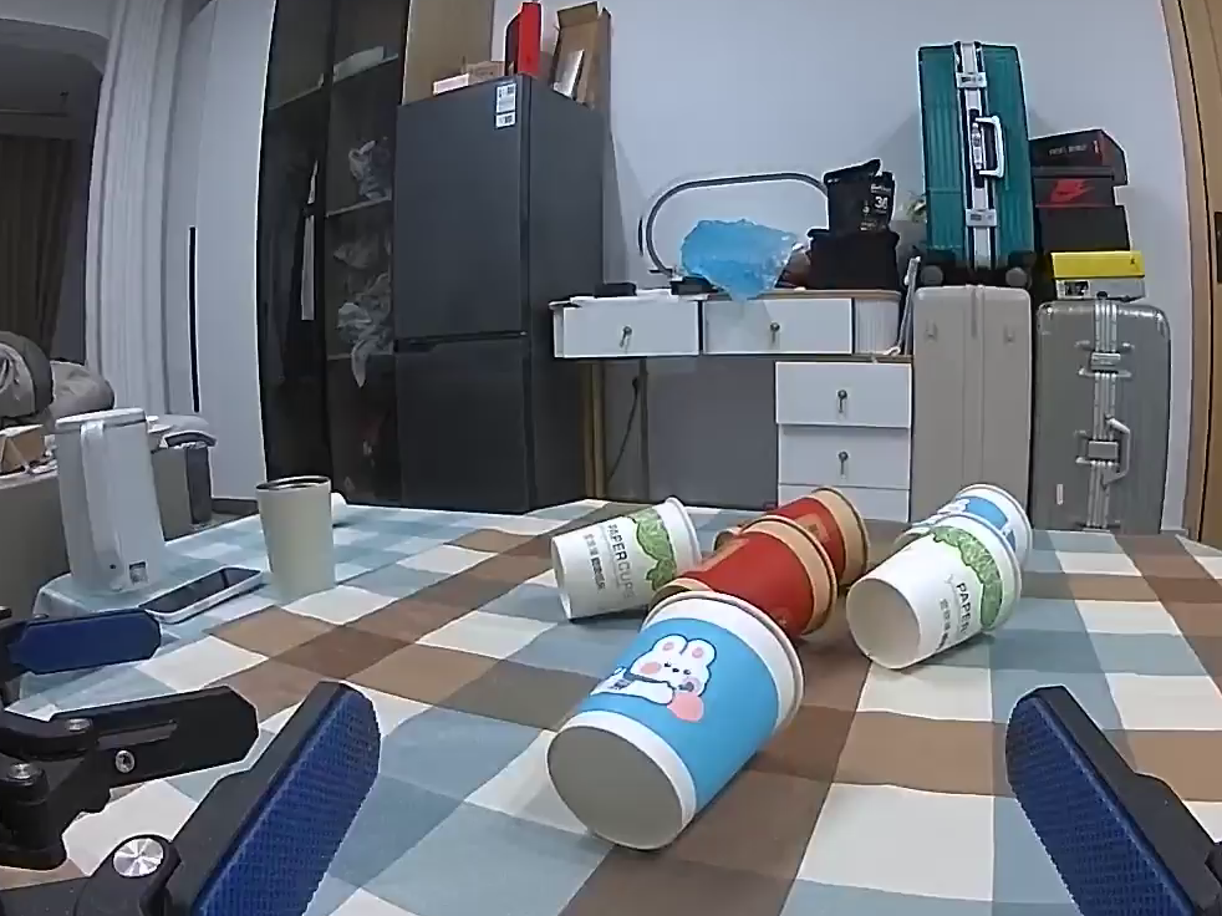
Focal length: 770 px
Prompt: With a depth crop keeping only points farther than some threshold, which of the blue cup @ column 708, row 681 or the phone could be kept while the other is removed?
Response: the phone

Prompt: With left and right reversed by mistake, which of the white-and-green cup @ column 951, row 586 or the phone would be picked as 'the one on the left'?
Response: the white-and-green cup

Prompt: Which side of the phone, right or left in the camera view, faces away from the blue cup @ column 708, row 681?
Response: left

Prompt: A person stands across from the camera looking straight at it. To that person, is the white-and-green cup @ column 951, row 586 on the right or left side of the blue cup @ column 708, row 681?
Response: left

Prompt: If the camera may only move in a straight line, which of the white-and-green cup @ column 951, row 586 or the phone is the shorter trip to bump?
Response: the white-and-green cup

